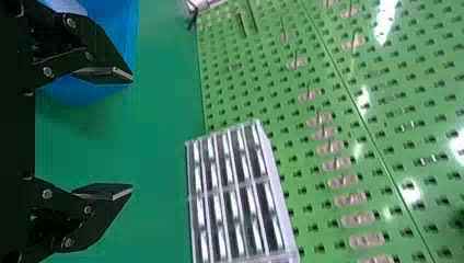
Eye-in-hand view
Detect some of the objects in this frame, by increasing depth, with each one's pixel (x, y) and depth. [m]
- blue plastic bin: [119, 19]; 0.420 m
- green pegboard: [359, 105]; 0.709 m

